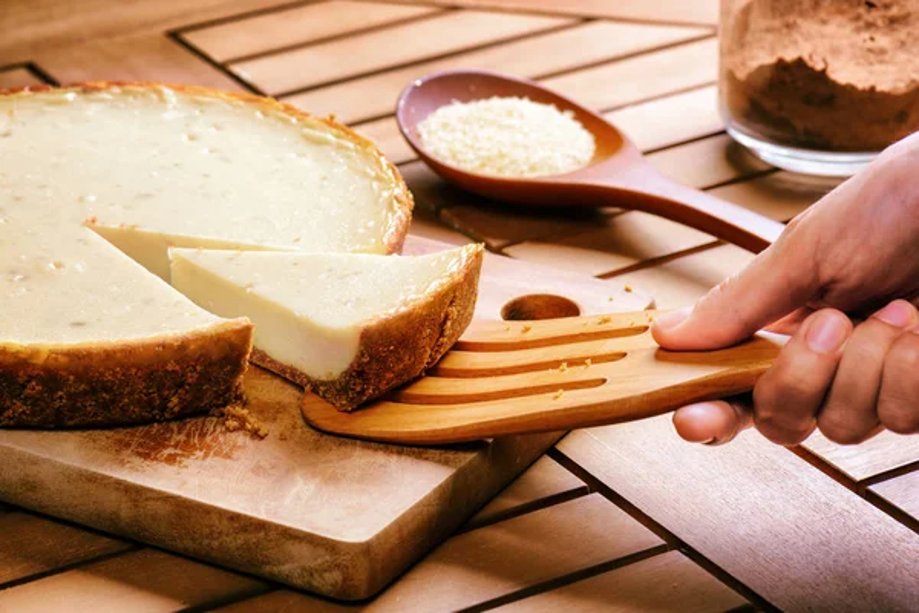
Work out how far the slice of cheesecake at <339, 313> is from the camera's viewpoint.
The depth is 71.1 centimeters.
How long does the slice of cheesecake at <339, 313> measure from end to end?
Roughly 10.5 centimeters.
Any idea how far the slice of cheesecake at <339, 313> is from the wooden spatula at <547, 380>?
Estimated: 7.8 centimeters.
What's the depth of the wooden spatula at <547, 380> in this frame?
Estimated at 68.8 centimeters.
